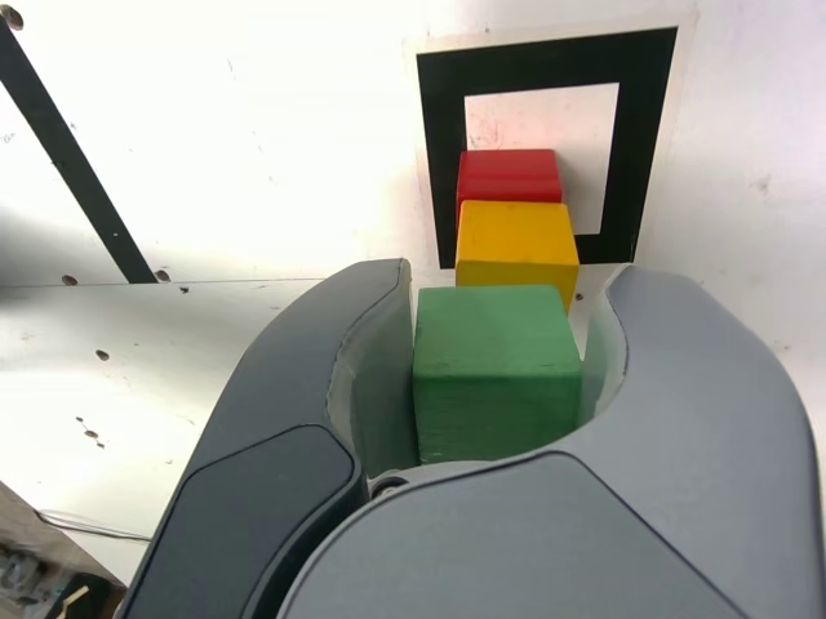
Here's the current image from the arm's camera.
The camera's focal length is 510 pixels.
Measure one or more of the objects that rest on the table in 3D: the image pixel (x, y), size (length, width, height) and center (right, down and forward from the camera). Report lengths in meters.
- red block: [500, 174], [0.039, 0.006, 0.039], [0.039, -0.057, 0.207] m

